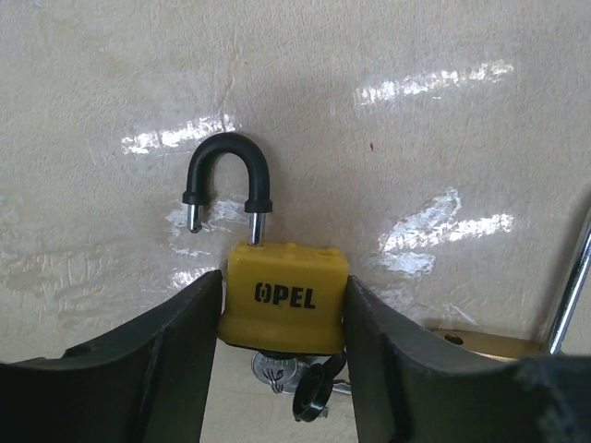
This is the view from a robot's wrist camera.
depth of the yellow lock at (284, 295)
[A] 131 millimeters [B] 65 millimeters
A
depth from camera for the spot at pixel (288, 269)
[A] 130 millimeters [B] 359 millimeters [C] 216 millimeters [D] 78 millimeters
A
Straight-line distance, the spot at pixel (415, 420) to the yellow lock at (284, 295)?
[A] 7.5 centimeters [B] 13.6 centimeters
A
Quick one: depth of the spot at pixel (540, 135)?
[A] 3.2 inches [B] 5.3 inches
B
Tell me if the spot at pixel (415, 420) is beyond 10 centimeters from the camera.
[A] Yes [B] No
B
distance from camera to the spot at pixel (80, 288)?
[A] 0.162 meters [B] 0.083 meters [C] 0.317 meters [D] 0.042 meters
A
